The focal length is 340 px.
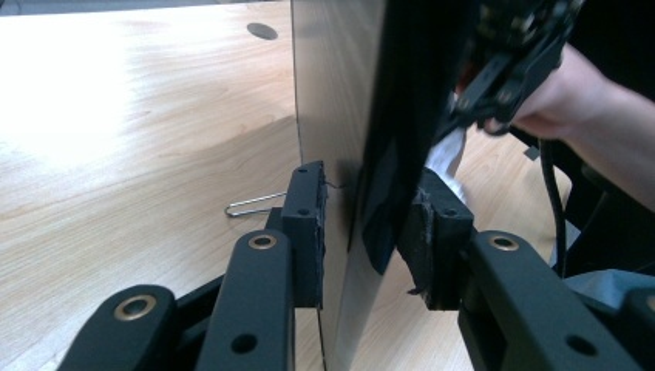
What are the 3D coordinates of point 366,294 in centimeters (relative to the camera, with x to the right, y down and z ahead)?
(1.1, 3.0, 9.2)

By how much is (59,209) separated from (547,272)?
301 millimetres

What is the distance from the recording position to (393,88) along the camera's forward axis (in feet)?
0.175

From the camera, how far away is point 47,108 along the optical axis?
0.975 ft

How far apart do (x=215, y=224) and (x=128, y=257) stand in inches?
2.62

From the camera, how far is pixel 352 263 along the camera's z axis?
0.084 m

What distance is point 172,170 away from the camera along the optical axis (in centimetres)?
30.1

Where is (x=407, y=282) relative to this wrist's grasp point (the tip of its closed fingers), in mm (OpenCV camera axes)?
(64, 88, 199)

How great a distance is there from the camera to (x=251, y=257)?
68 millimetres

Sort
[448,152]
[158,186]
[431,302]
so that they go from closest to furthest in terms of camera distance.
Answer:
1. [431,302]
2. [448,152]
3. [158,186]

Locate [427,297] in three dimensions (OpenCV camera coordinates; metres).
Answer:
(0.026, 0.029, 0.086)

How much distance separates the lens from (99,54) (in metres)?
0.366

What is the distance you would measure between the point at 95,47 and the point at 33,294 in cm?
28.6

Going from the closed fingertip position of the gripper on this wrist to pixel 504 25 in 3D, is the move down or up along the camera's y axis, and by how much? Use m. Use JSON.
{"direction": "up", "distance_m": 0.104}

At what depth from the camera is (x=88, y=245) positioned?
0.775ft

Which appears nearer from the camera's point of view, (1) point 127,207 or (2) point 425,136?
(2) point 425,136

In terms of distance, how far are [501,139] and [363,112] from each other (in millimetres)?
581

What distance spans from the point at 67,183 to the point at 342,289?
0.873ft

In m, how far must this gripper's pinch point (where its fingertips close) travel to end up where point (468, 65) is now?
0.180

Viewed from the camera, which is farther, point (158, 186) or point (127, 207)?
point (158, 186)

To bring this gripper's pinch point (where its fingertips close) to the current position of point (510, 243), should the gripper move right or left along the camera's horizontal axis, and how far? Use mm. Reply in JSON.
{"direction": "right", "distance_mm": 30}

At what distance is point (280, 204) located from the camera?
12.49 inches

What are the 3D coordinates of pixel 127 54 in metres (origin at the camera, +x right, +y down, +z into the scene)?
(-0.229, -0.149, 0.380)

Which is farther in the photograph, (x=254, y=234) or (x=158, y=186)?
(x=158, y=186)

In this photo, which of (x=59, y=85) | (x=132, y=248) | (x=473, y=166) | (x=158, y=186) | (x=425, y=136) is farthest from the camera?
(x=473, y=166)

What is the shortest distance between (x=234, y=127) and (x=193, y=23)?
21.6 centimetres

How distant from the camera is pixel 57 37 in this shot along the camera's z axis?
360 millimetres
